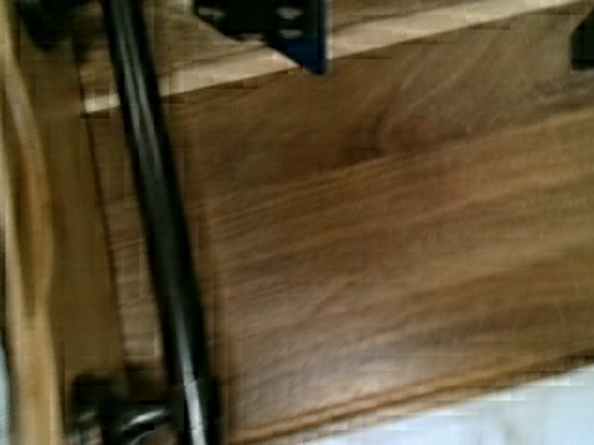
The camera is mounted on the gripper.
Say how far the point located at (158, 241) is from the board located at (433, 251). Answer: Around 16.3 cm
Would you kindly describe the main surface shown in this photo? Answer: It is a brown wooden surface with visible grain.
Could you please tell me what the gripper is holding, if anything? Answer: Nothing that can be clearly seen
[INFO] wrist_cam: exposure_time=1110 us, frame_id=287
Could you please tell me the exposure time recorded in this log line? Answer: 1110 us
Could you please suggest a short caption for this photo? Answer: Blurry close-up of wood and dark metal
